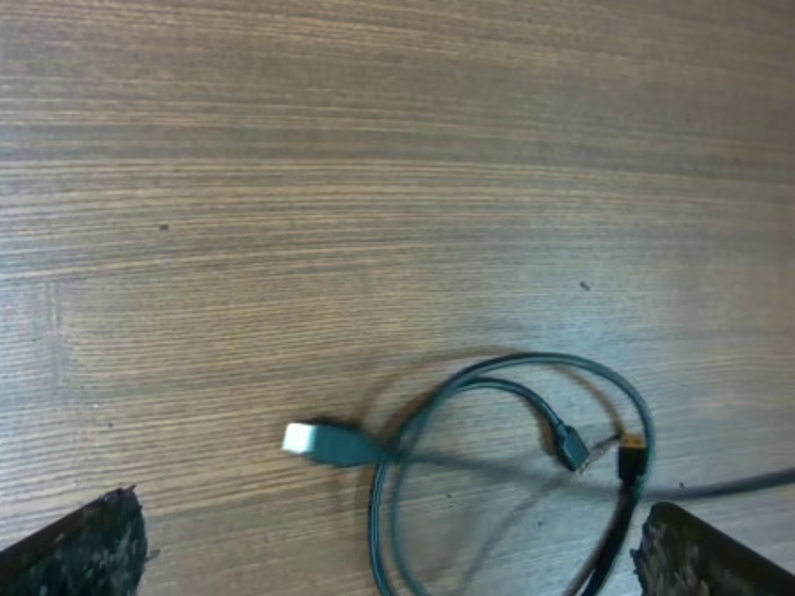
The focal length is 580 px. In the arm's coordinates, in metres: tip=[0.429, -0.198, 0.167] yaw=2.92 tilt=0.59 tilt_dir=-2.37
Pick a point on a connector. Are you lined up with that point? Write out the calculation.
Connector: at (335, 445)
Going straight down, the gripper lands at: (264, 405)
Offset right in the picture ≈ 0.033 m
Offset up in the picture ≈ -0.020 m
Picture right, in the arm's axes = (cos(yaw), sin(yaw)) = (cos(2.92), sin(2.92)) = (-0.976, 0.220)
Picture up, in the arm's axes = (-sin(yaw), cos(yaw)) = (-0.220, -0.976)
Move = offset right · picture right + offset up · picture up = 0.033 · (-0.976, 0.220) + (-0.020) · (-0.220, -0.976) = (-0.028, 0.027) m
Goal = tip + move = (0.429, -0.198) + (-0.028, 0.027) = (0.401, -0.171) m
Length of the move = √((-0.028)² + 0.027²) = 0.039 m
Lined up (within 0.02 m)? 0.039 ≥ 0.02, so no
